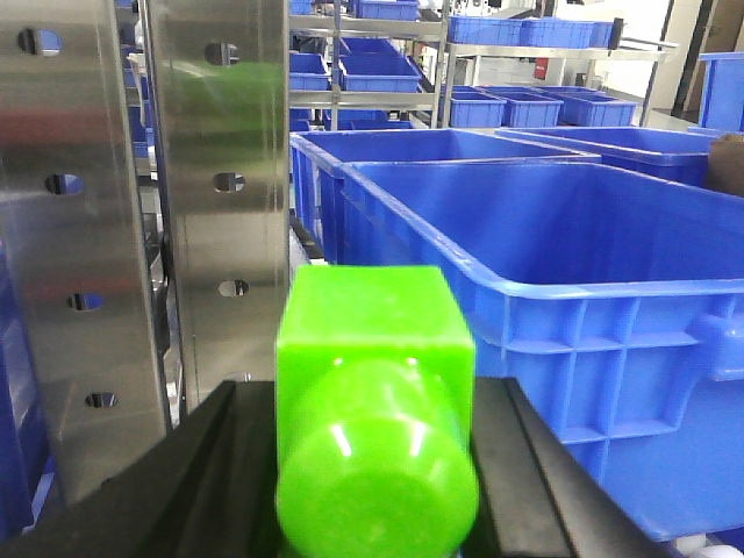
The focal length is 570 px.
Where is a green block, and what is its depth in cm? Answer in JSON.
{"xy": [374, 446], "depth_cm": 7.6}
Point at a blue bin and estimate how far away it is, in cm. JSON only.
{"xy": [605, 292], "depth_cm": 25.1}
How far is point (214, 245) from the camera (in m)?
0.232
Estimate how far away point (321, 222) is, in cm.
73.0
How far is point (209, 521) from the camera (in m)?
0.075
